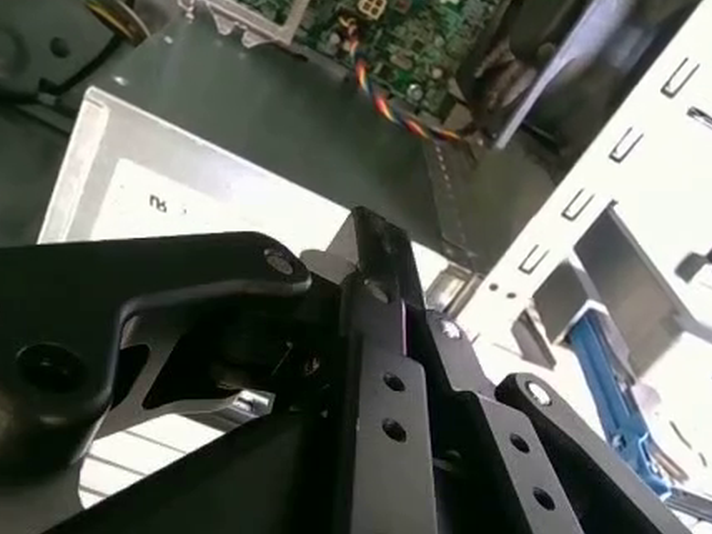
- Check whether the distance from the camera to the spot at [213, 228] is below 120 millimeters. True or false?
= False
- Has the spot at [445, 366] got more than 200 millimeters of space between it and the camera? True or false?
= False
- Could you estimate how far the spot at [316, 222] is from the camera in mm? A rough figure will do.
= 222
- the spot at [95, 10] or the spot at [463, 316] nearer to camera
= spot at [463, 316]
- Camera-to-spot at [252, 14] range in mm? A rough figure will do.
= 304
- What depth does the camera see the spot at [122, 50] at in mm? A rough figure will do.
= 340
